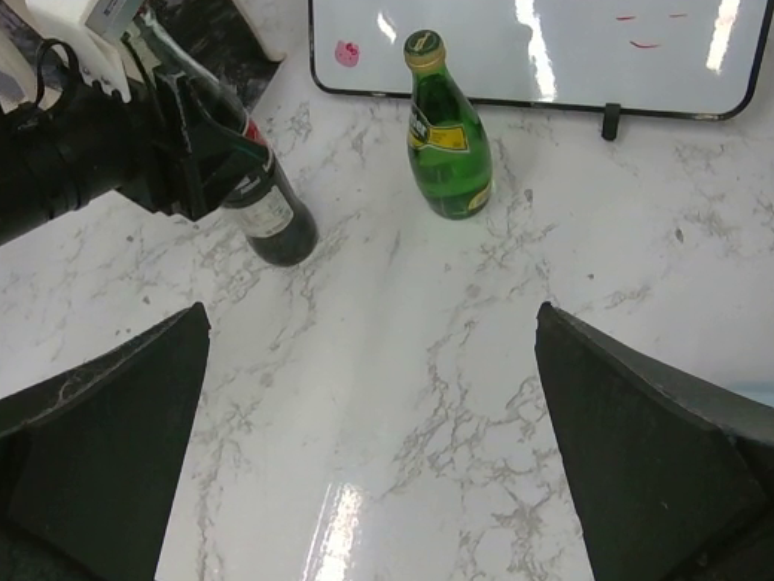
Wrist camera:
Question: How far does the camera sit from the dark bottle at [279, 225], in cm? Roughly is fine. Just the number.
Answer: 51

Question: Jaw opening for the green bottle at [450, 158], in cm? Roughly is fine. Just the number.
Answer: 5

